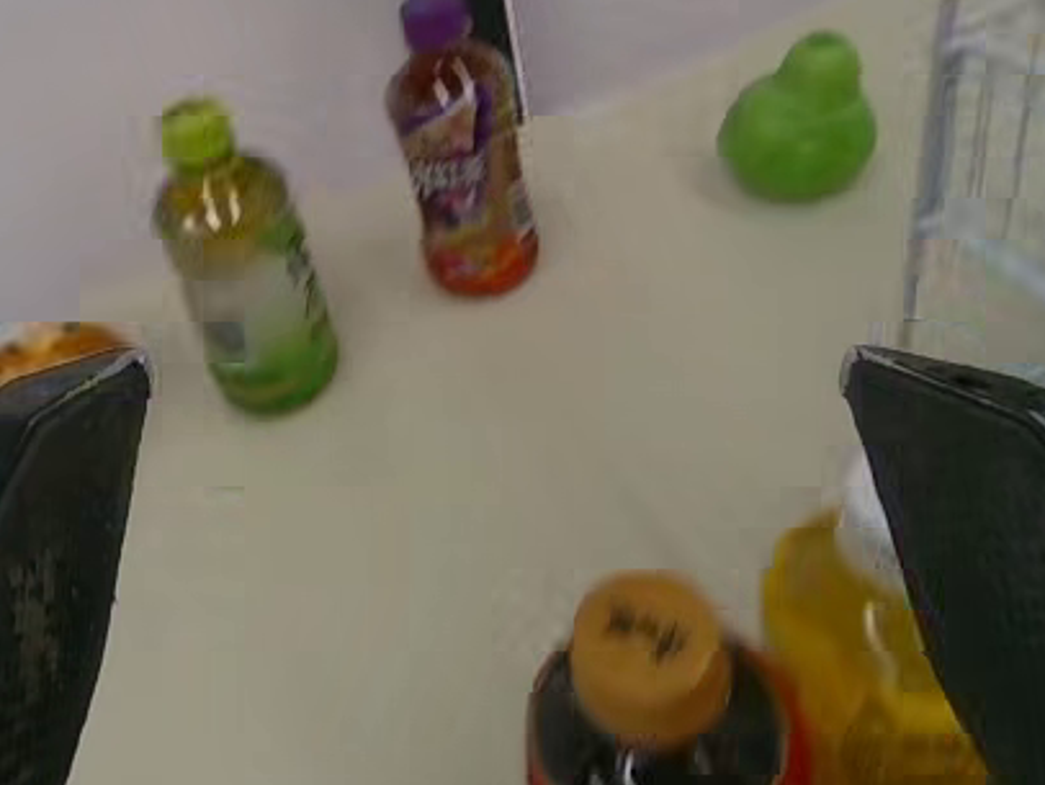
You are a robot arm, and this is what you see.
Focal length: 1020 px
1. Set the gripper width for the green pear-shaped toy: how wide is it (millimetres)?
78
